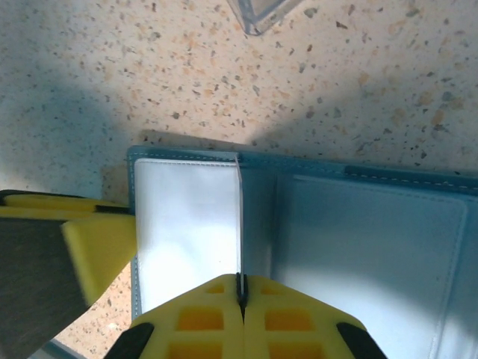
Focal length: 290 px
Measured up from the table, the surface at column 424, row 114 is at 0.00 metres.
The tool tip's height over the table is 0.04 metres.
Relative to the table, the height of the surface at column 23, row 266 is 0.06 metres.
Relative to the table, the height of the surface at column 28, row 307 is 0.07 metres.
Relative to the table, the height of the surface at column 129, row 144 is 0.00 metres.
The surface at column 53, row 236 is 0.06 metres above the table.
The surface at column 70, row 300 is 0.05 metres above the table.
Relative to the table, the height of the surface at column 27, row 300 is 0.07 metres.
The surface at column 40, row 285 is 0.06 metres above the table.
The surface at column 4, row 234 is 0.07 metres above the table.
